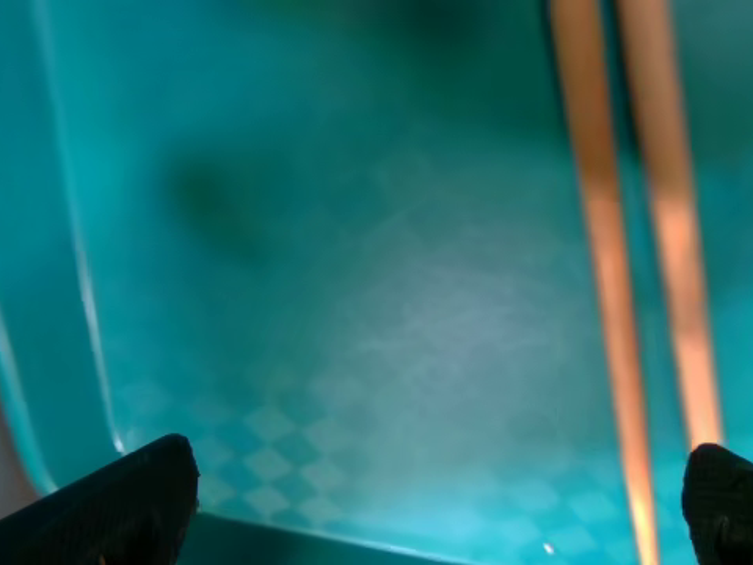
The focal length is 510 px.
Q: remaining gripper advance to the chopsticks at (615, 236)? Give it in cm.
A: approximately 2.8 centimetres
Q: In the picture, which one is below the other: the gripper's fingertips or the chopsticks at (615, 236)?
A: the gripper's fingertips
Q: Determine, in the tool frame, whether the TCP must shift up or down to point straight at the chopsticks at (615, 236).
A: up
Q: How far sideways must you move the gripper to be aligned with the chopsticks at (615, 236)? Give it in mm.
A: right: 37 millimetres
